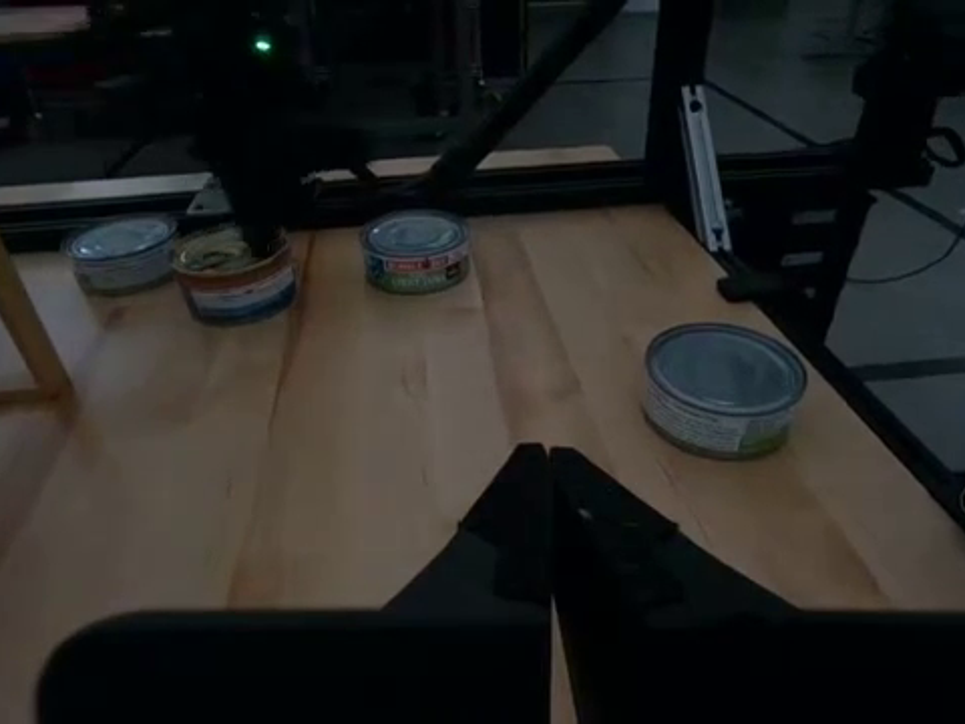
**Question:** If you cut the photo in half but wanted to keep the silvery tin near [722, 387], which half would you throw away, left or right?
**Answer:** left

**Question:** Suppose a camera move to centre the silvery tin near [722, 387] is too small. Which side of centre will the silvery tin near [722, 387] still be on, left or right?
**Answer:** right

